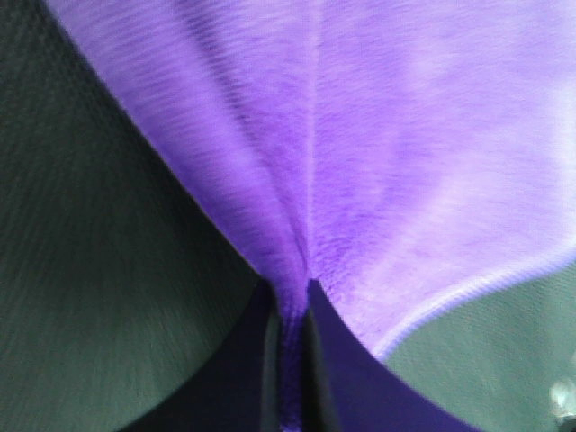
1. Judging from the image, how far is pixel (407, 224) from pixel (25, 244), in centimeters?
I'd say 10.7 cm.
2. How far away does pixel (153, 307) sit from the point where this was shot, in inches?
Maybe 4.7 in.
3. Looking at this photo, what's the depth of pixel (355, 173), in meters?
Approximately 0.131 m.
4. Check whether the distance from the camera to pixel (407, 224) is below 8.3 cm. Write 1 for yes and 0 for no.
0
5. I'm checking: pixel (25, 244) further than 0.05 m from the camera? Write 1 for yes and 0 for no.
1
